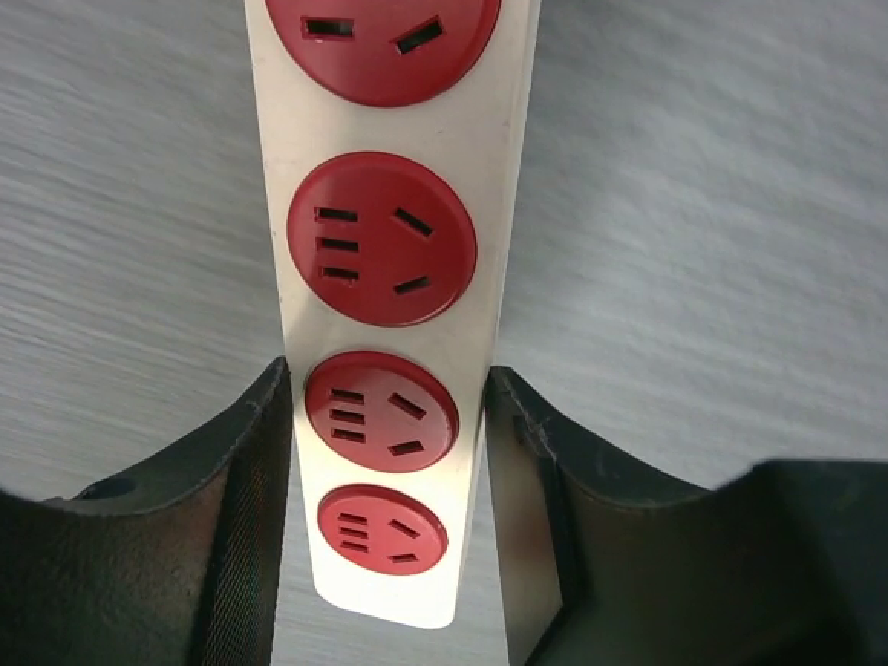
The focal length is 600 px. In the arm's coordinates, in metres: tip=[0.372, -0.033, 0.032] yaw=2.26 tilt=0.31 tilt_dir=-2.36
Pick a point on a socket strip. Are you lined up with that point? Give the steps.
Socket strip: at (463, 133)
Spot straight below the gripper: (398, 375)
Gap right in the picture ≈ 0.012 m
Gap up in the picture ≈ 0.067 m
Picture right, in the arm's axes = (cos(yaw), sin(yaw)) = (cos(2.26), sin(2.26)) = (-0.636, 0.772)
Picture up, in the arm's axes = (-sin(yaw), cos(yaw)) = (-0.772, -0.636)
Move = gap right × picture right + gap up × picture up = 0.012 × (-0.636, 0.772) + 0.067 × (-0.772, -0.636) = (-0.059, -0.033) m
New position = tip + move = (0.372, -0.033) + (-0.059, -0.033) = (0.313, -0.066) m
Distance to move = √((-0.059)² + (-0.033)²) = 0.068 m
Lined up (within 0.02 m)? 0.068 ≥ 0.02, so no
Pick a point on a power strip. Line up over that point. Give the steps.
Power strip: at (395, 37)
Spot straight below the gripper: (398, 375)
Gap right in the picture ≈ 0.001 m
Gap up in the picture ≈ 0.081 m
Picture right, in the arm's axes = (cos(yaw), sin(yaw)) = (cos(2.26), sin(2.26)) = (-0.636, 0.772)
Picture up, in the arm's axes = (-sin(yaw), cos(yaw)) = (-0.772, -0.636)
Move = gap right × picture right + gap up × picture up = 0.001 × (-0.636, 0.772) + 0.081 × (-0.772, -0.636) = (-0.063, -0.051) m
New position = tip + move = (0.372, -0.033) + (-0.063, -0.051) = (0.309, -0.084) m
Distance to move = √((-0.063)² + (-0.051)²) = 0.081 m
Lined up before the move (within 0.02 m)? 0.081 ≥ 0.02, so no
